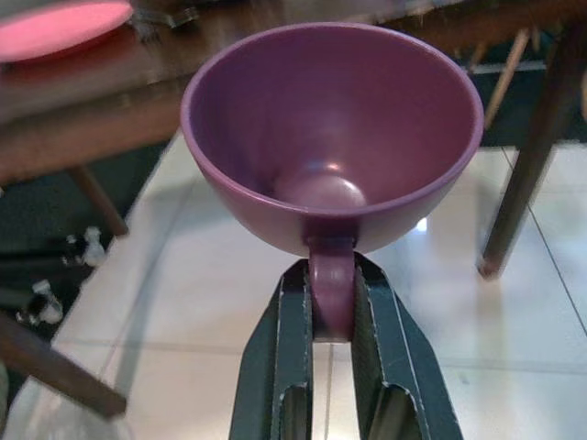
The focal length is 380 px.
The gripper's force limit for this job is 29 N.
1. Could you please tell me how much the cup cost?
The photo can't show that.
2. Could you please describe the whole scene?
A dark gripper holds a purple cup by its handle above a floor of shiny, pale tiles. Behind it is a brown wooden table with a pinkish-red round item on top, and the background is blurry.
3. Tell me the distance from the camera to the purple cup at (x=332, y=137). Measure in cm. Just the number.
16.5
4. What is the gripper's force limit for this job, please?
The gripper's force limit is 29 N.
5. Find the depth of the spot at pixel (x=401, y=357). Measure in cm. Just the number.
7.0
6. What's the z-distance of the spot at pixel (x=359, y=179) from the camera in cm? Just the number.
16.5
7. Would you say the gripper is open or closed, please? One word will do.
Closed
